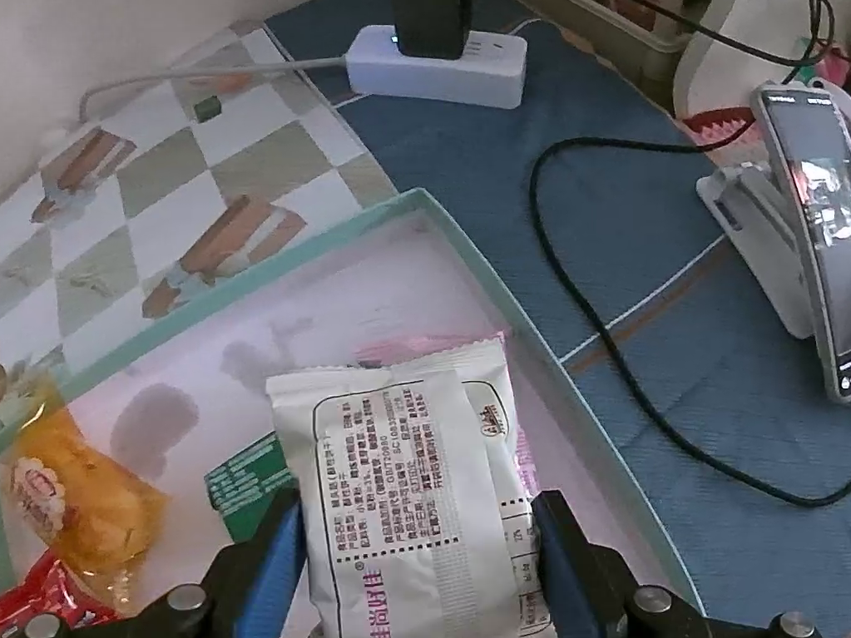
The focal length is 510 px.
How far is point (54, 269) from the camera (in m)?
0.291
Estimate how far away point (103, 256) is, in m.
0.287
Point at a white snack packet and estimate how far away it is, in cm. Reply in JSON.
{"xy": [424, 606], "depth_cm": 10.3}
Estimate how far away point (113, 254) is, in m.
0.286
